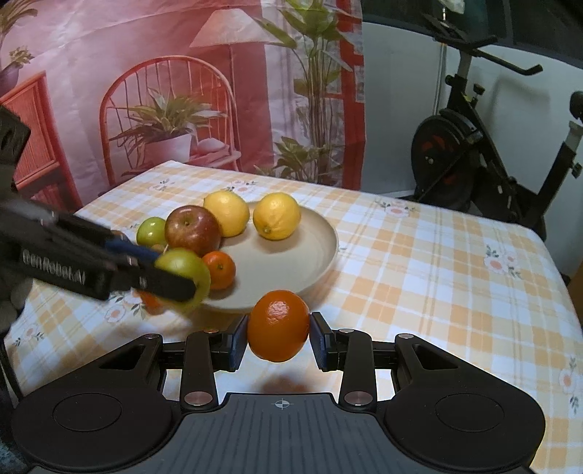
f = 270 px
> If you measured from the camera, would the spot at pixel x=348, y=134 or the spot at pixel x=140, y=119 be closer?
spot at pixel x=140, y=119
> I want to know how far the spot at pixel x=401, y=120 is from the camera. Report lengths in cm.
122.1
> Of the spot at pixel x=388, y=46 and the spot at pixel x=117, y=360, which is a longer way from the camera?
spot at pixel x=388, y=46
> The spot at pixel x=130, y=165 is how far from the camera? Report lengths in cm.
68.0
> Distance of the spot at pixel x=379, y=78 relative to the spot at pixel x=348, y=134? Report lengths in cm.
50.7
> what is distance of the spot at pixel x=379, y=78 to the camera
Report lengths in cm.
106.7
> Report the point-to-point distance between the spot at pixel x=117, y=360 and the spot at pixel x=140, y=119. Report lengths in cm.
76.3
